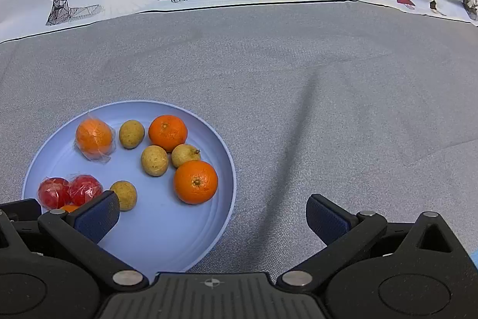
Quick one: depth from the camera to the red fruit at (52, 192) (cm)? 22.5 centimeters
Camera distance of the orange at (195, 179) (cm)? 23.9 centimeters
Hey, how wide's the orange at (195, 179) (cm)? 3.8 centimeters
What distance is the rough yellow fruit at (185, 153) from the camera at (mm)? 266 millimeters
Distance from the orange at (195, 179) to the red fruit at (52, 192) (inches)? 5.1 inches
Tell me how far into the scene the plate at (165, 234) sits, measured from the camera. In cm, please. 23.3 centimeters
